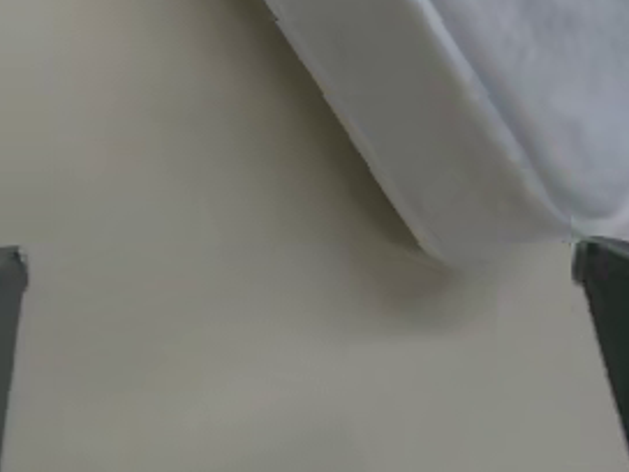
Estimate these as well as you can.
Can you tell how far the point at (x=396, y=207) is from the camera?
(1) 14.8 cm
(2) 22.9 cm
(1)
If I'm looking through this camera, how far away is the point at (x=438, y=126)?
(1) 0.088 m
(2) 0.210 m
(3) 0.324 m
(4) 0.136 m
(4)
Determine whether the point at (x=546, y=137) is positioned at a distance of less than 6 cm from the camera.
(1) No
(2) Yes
(1)
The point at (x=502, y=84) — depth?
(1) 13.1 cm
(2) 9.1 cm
(1)
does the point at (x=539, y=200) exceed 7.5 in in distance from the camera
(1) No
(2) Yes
(1)
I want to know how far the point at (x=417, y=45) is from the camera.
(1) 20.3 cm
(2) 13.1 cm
(2)
